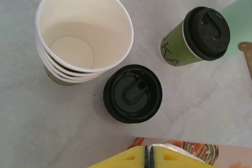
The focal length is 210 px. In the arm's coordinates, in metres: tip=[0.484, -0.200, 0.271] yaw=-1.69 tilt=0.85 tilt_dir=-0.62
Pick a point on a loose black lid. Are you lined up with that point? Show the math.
Loose black lid: at (133, 93)
Spot straight below the gripper: (67, 142)
Offset right in the image ≈ 0.087 m
Offset up in the image ≈ 0.074 m
Image right, in the arm's axes = (cos(yaw), sin(yaw)) = (cos(-1.69), sin(-1.69)) = (-0.119, -0.993)
Image up, in the arm's axes = (-sin(yaw), cos(yaw)) = (0.993, -0.119)
Move = offset right × image right + offset up × image up = 0.087 × (-0.119, -0.993) + 0.074 × (0.993, -0.119) = (0.063, -0.095) m
New position = tip + move = (0.484, -0.200) + (0.063, -0.095) = (0.547, -0.295) m
Length of the move = √(0.063² + (-0.095)²) = 0.114 m
Lined up (within 0.02 m)? 0.114 ≥ 0.02, so no
